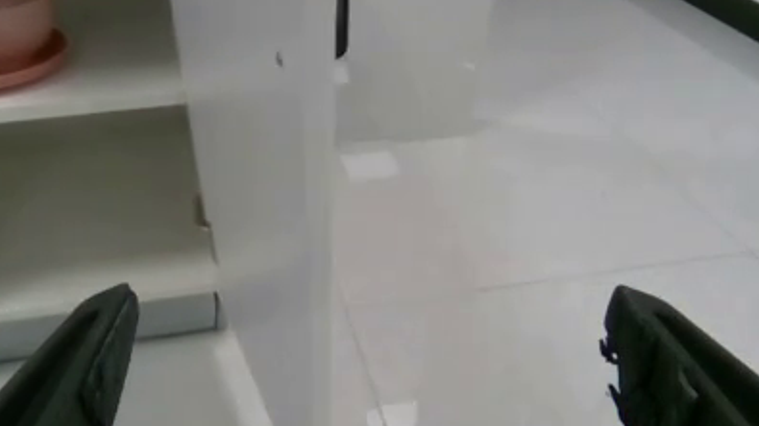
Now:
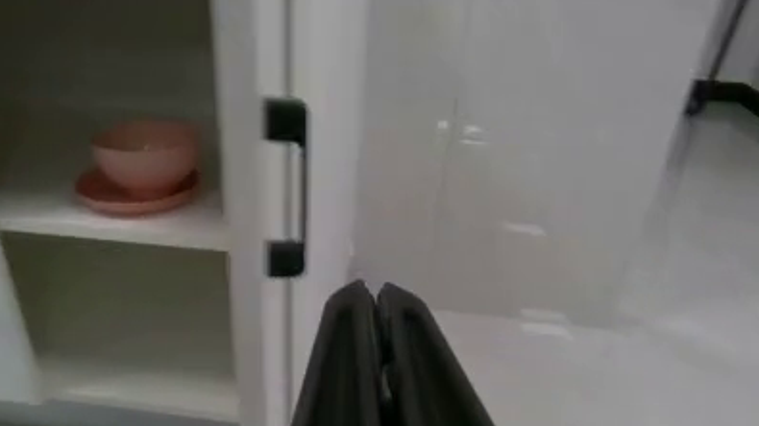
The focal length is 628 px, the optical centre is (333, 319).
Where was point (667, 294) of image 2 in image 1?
[510, 92]
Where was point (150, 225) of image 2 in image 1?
[33, 96]
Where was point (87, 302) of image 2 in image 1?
out of view
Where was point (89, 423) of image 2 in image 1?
[8, 344]
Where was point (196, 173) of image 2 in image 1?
[59, 33]
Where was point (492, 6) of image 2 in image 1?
out of view
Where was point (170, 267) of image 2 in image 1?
[30, 163]
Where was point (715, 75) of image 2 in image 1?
out of view
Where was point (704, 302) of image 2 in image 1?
[541, 92]
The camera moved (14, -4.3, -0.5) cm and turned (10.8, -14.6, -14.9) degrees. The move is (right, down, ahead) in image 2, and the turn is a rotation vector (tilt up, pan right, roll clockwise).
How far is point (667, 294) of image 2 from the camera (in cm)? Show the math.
In image 1: (510, 92)
Lens distortion: small
With the camera's turn undone = (510, 92) rotated by (-10.8, 14.6, 14.9) degrees = (730, 277)
Disparity in x = 730 − 667 = 63 px
Pixels from centre = 730 − 333 = 397 px
Depth = (focal length × move right − pixels from centre × move ahead) / disparity = (628 × 14 − 397 × (-0.5)) / 63 = (8792 − (-198.5)) / 63 = 8990.5 / 63 = 142.7 cm
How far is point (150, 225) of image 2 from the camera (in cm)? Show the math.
In image 1: (33, 96)
Lens distortion: small
With the camera's turn undone = (33, 96) rotated by (-10.8, 14.6, 14.9) degrees = (264, 191)
Disparity in x = 264 − 150 = 114 px
Pixels from centre = 264 − 333 = -69 px
Depth = (focal length × move right − pixels from centre × move ahead) / disparity = (628 × 14 − (-69) × (-0.5)) / 114 = (8792 − 34.5) / 114 = 8757.5 / 114 = 76.8 cm
